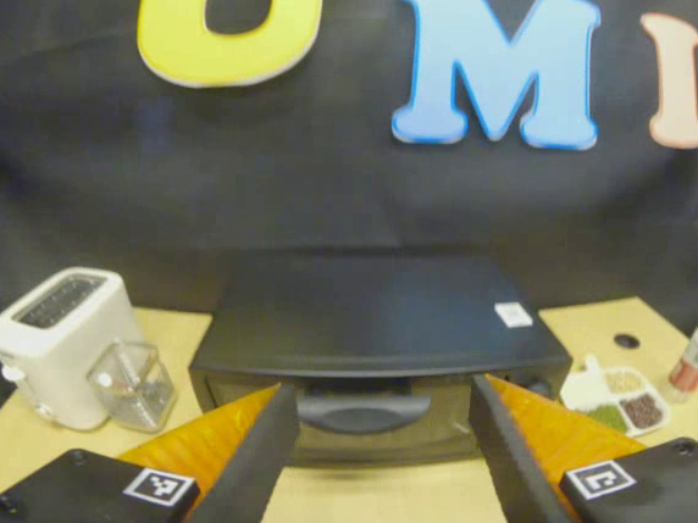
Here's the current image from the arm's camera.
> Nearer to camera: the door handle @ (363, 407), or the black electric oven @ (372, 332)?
The door handle.
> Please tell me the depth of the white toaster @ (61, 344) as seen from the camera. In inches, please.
About 14.2in.
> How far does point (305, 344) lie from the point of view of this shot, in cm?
About 33.6cm.
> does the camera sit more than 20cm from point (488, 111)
Yes.
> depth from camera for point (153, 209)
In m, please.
About 0.632m.
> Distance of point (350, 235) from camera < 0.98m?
Yes.
